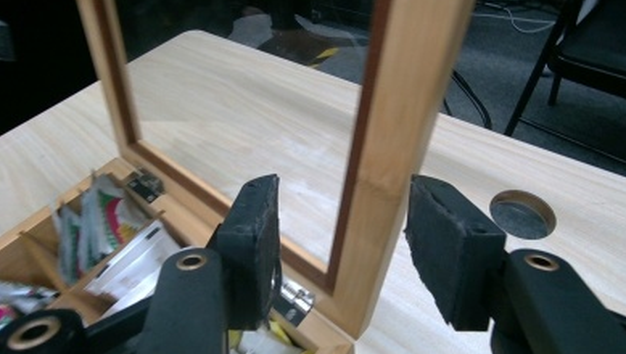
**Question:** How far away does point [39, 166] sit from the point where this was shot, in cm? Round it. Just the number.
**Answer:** 39

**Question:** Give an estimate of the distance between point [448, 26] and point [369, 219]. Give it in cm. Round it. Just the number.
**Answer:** 7

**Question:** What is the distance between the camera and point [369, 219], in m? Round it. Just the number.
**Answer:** 0.13

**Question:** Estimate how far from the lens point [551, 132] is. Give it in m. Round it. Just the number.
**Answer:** 1.11

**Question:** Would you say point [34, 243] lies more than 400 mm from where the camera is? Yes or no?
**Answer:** No.

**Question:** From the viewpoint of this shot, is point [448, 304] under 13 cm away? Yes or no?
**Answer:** Yes.

